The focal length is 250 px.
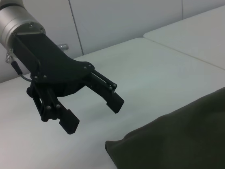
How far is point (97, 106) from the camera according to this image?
476 mm

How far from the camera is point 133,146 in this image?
36.6cm

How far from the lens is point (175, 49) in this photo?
645 mm

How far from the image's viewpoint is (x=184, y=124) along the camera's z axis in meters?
0.39

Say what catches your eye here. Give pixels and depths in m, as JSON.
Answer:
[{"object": "shirt", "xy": [180, 143], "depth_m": 0.355}]

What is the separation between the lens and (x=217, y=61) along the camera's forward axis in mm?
546

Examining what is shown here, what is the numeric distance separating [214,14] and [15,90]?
66.8 cm

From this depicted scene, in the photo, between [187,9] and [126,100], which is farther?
[187,9]

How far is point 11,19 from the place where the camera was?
1.050ft

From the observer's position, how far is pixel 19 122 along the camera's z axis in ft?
1.58

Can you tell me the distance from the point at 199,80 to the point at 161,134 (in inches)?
6.71

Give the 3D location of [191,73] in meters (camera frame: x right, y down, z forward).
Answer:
(0.165, -0.022, 0.520)

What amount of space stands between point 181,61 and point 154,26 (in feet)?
0.97

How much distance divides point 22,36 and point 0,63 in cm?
42.0

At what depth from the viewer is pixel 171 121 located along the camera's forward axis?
15.81 inches

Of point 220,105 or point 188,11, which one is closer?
point 220,105

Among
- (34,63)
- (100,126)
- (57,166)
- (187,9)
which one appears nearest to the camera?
(34,63)

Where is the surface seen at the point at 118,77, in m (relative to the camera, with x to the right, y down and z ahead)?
(0.013, -0.016, 0.570)
